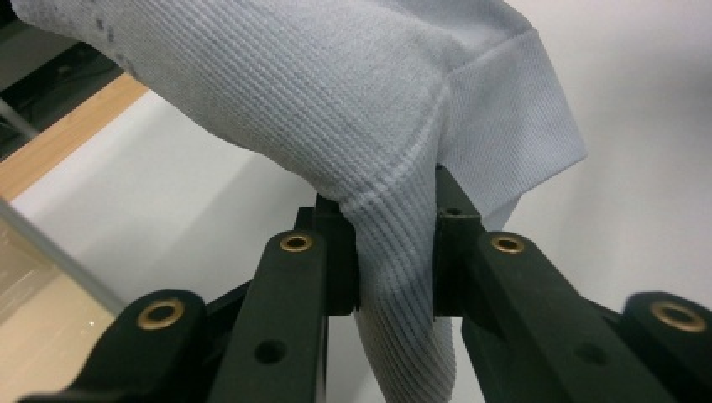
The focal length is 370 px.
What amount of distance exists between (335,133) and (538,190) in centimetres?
20.4

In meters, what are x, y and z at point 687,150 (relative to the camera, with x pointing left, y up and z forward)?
(-0.221, 0.034, 0.241)

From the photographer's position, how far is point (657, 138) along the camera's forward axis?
9.87 inches

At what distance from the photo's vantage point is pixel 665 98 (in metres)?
0.27

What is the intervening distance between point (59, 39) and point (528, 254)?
1.80m

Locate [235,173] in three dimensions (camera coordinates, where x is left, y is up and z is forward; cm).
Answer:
(9.4, 2.2, 28.5)

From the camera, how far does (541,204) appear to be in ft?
0.76

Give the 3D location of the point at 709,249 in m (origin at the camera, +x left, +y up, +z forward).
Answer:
(-0.196, -0.026, 0.201)

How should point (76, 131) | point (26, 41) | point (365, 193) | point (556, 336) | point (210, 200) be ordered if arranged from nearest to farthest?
point (556, 336)
point (365, 193)
point (210, 200)
point (76, 131)
point (26, 41)

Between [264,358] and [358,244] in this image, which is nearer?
[264,358]

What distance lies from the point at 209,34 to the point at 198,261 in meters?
0.20

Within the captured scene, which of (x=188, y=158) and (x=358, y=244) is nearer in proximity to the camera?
(x=358, y=244)

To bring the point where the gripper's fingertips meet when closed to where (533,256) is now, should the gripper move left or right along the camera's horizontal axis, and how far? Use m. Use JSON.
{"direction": "right", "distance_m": 0.030}

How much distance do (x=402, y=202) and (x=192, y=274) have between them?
0.20 meters

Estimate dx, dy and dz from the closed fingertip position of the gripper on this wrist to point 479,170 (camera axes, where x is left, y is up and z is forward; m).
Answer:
(-0.042, 0.007, 0.030)

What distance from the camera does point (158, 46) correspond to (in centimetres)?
7.4

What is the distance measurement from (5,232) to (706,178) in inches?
17.31

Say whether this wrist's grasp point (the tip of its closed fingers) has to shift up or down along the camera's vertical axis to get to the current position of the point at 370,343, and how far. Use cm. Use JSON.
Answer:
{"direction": "down", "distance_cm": 4.2}

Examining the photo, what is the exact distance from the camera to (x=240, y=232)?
252 mm

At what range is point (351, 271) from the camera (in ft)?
0.28

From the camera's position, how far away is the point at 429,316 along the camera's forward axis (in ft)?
0.29

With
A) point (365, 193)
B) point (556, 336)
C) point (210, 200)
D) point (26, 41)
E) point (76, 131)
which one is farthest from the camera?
point (26, 41)

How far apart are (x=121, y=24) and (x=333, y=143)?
5.1 centimetres

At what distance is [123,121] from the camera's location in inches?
13.60

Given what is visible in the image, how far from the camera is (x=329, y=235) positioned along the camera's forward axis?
8.4cm

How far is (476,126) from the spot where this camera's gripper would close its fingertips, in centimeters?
5.0
